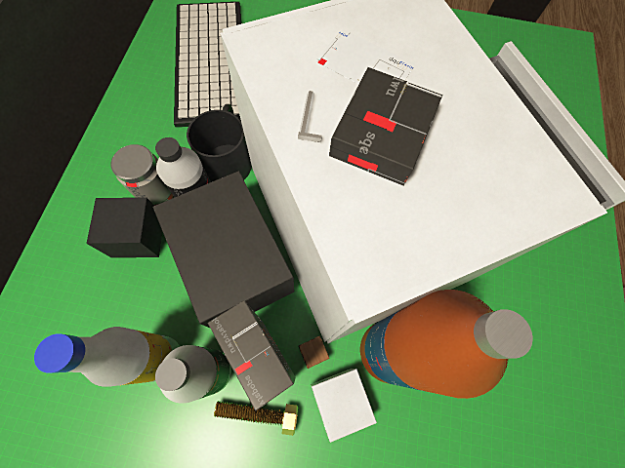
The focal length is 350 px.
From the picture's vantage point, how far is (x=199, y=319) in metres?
0.425

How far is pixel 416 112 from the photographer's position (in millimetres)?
297

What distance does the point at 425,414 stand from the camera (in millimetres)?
485

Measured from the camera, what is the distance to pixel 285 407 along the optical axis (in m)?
0.463

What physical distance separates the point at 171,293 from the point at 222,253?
13.9cm

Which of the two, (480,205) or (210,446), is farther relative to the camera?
(210,446)

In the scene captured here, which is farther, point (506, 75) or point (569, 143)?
point (506, 75)

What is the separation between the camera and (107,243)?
0.482 metres

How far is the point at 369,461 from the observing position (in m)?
0.463

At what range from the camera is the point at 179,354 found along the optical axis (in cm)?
37.9

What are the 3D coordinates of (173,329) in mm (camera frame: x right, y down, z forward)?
(-204, 139, 513)

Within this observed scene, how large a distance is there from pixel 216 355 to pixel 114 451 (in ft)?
0.634

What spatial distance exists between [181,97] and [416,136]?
1.663 ft

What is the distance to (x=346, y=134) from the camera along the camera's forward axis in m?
0.287

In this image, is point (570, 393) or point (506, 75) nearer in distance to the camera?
point (570, 393)

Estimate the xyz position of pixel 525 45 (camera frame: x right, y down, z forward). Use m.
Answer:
(0.449, -0.398, 0.739)

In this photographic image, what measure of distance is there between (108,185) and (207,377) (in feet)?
1.279
